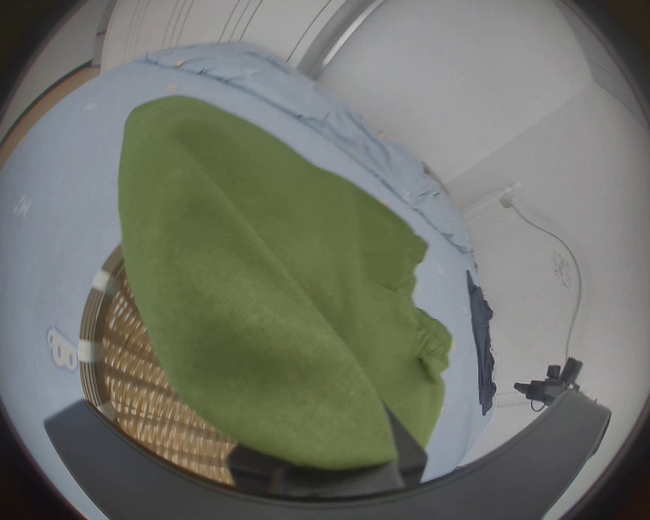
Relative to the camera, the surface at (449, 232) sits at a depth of 70.2 centimeters.
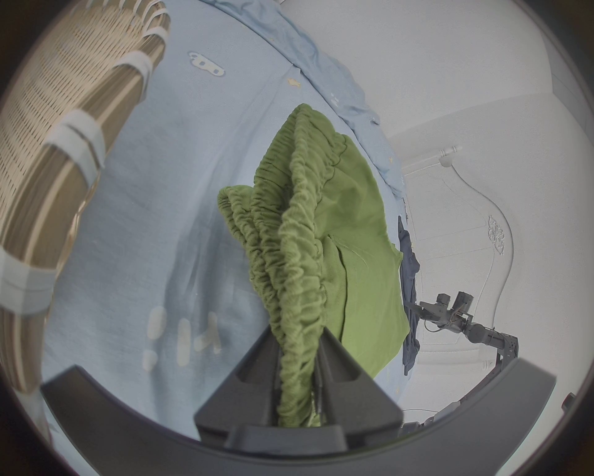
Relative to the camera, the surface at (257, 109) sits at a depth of 14.7 centimeters.
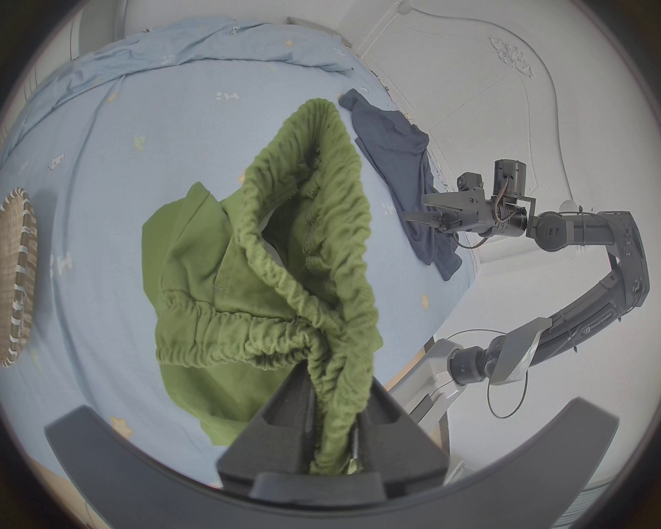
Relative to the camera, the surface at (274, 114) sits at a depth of 30.3 centimeters.
